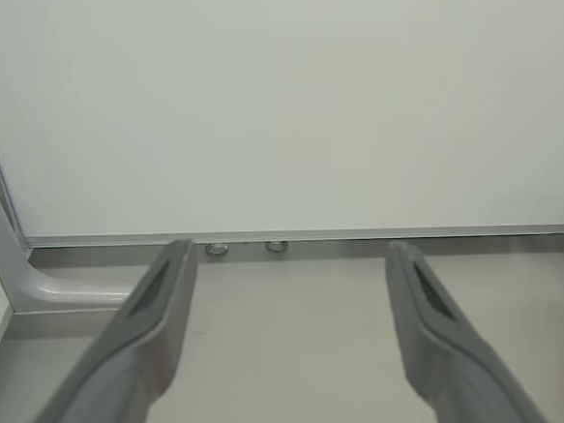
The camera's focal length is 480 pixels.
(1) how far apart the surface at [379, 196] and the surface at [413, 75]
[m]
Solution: 0.183m
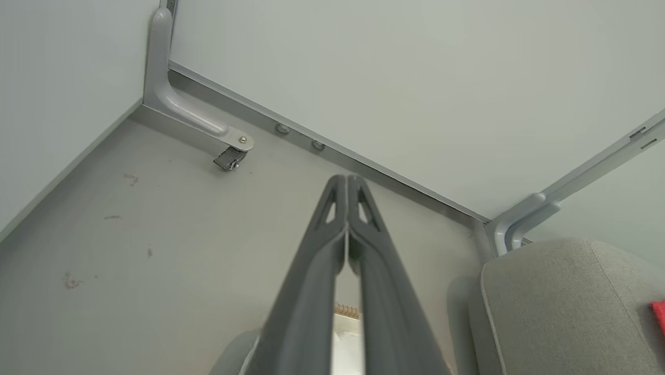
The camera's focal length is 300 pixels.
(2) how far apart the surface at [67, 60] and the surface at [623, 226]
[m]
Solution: 1.260m
